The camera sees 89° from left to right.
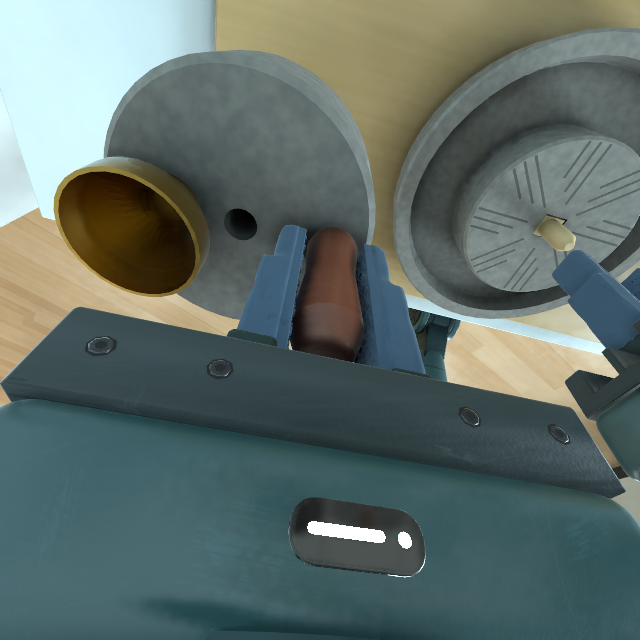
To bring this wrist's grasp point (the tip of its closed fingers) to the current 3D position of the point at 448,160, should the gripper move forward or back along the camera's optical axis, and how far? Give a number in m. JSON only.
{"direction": "forward", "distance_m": 0.113}

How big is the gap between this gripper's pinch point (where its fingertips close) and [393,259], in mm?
222

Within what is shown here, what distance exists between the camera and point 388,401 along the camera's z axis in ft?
0.210

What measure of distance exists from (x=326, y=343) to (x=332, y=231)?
6.6 centimetres

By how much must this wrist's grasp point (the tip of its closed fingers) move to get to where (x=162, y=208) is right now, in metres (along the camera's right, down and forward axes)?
(-0.080, -0.023, 0.006)

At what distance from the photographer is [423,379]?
7.1cm

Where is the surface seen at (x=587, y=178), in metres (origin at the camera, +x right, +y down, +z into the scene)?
(0.186, -0.098, 0.226)

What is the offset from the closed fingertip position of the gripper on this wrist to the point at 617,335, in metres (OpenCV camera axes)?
(0.138, 0.037, 0.006)

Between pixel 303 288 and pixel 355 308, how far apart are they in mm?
21

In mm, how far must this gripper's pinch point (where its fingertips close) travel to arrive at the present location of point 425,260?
201

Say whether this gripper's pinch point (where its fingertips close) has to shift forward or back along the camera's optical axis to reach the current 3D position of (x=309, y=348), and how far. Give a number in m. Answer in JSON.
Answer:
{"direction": "back", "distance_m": 0.052}

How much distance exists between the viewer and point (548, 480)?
0.198ft

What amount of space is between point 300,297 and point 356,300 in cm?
1.9

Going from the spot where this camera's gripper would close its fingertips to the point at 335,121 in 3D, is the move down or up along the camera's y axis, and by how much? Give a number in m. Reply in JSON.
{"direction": "up", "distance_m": 0.045}

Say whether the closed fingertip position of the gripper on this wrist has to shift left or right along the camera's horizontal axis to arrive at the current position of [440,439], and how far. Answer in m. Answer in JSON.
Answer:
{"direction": "right", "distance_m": 0.018}

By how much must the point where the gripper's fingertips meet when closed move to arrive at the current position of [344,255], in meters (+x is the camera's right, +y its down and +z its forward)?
(0.005, 0.004, -0.018)

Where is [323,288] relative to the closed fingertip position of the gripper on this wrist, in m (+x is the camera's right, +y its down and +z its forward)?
(-0.003, 0.019, -0.041)

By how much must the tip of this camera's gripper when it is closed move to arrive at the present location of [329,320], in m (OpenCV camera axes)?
(-0.002, 0.030, -0.052)

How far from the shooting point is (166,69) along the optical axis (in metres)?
0.116

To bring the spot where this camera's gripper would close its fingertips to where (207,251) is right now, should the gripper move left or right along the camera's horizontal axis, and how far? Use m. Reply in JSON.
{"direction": "left", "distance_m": 0.051}
